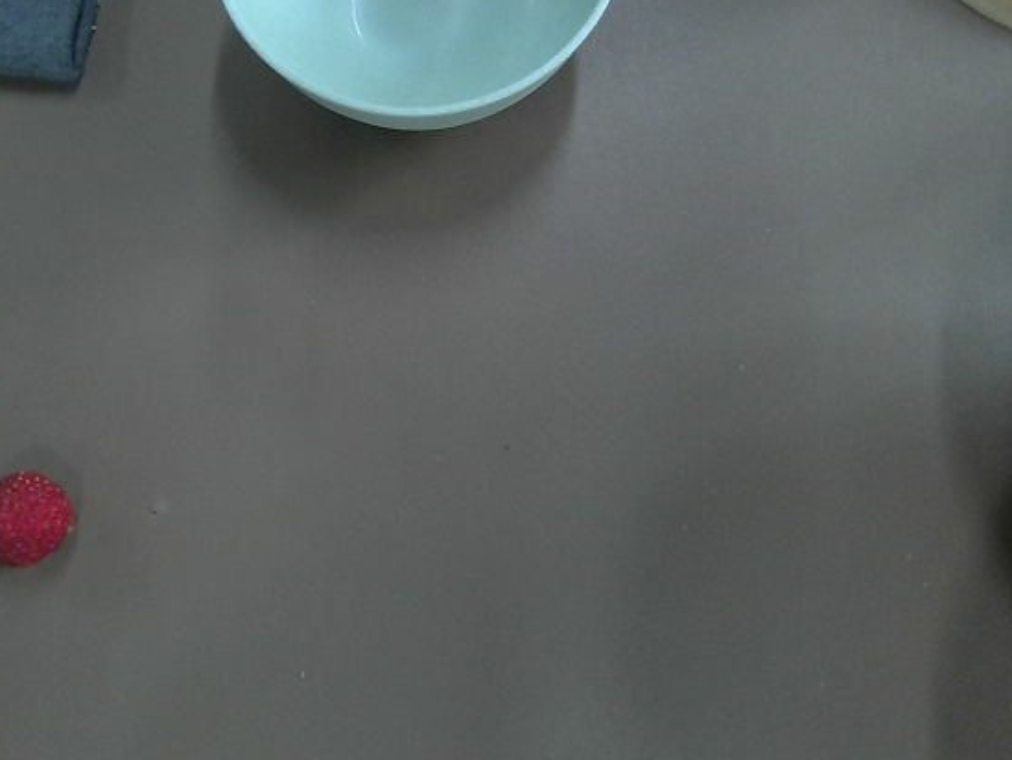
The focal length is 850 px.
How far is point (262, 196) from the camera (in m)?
0.318
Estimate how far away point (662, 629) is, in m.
0.288
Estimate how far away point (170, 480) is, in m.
0.303
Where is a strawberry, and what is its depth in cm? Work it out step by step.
Position in the image: (23, 515)
Edge pixels: (2, 478), (41, 558)
Span in the image = sqrt((41 - 2)^2 + (558 - 478)^2) = 89 px
True span: about 2.9 cm
Distance from the camera = focal length * true span / span in the image = 850 * 2.9 / 89 = 27.7 cm
